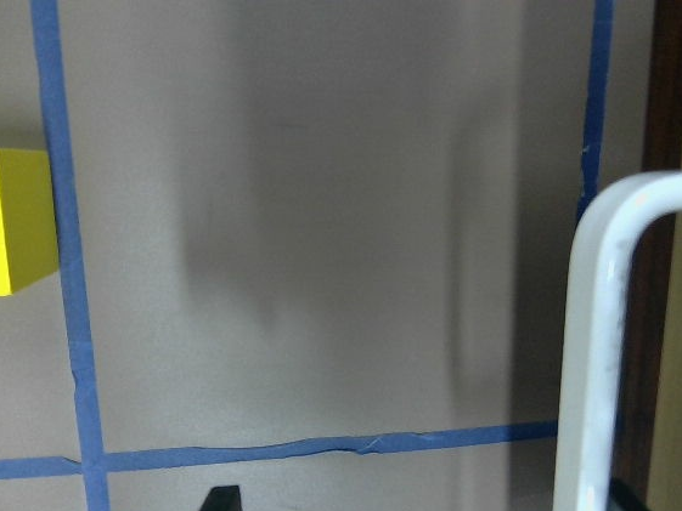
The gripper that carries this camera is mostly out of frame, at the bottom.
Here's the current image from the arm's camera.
the block at pixel (16, 248) left/right of gripper:
left
left-right and up-down from the gripper's centerline to the white handle at pixel (613, 223):
53 millimetres to the right and 77 millimetres up
the white handle at pixel (613, 223) z-depth:
151 millimetres
wrist cam up-down from the tool axis to the block at pixel (16, 248):
69 millimetres up
gripper advance to level with the block at pixel (16, 248):
49 millimetres
